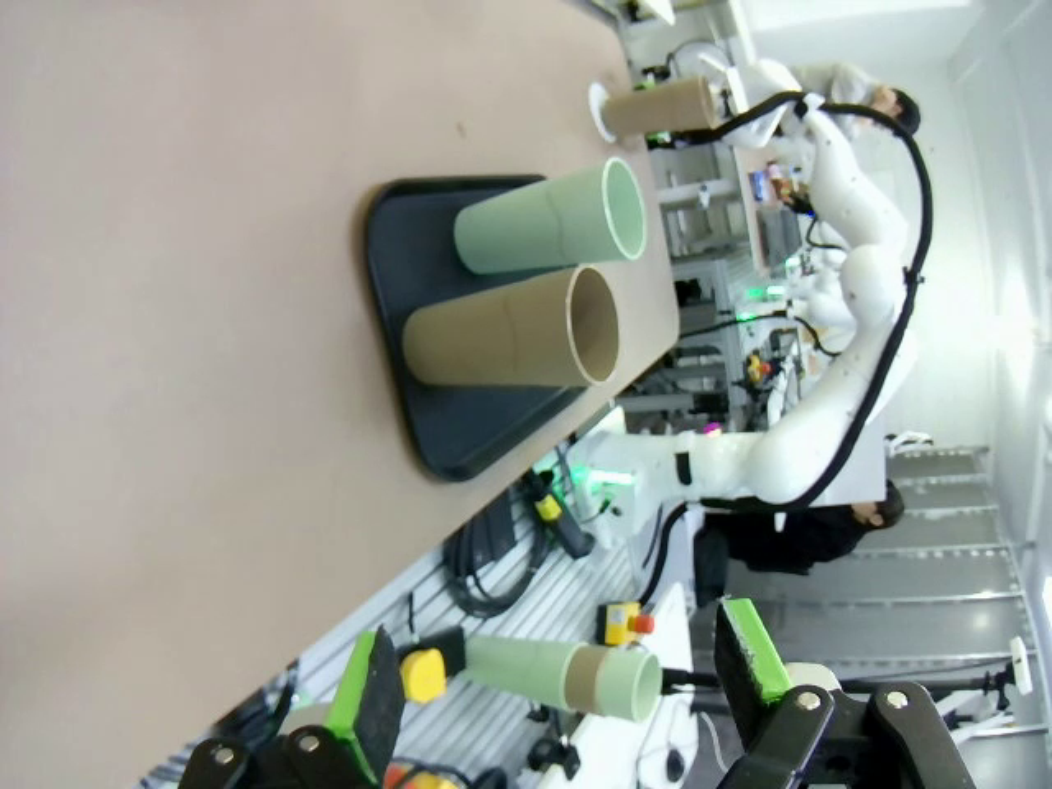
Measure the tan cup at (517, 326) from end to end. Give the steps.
Real size: about 16.7 cm
Endpoints: (406, 326), (618, 326)
Size in the image = 618 - 406 = 212 px
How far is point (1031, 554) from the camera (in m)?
3.08
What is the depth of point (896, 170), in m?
3.98
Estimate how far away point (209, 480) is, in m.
0.33
